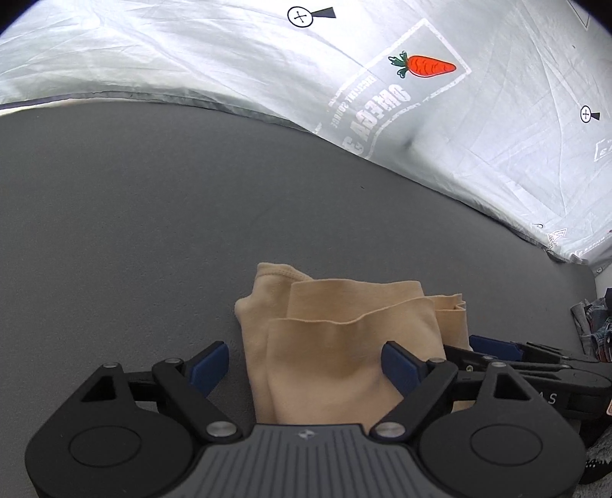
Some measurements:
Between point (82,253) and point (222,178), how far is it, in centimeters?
approx 13.5 centimeters

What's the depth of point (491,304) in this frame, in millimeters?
It's about 295 millimeters away.

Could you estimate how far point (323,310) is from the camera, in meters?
Estimated at 0.156 meters.

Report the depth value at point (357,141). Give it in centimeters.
33.5 centimeters from the camera.

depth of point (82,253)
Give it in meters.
Estimated at 0.149 meters.

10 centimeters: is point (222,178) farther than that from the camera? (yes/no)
Yes.

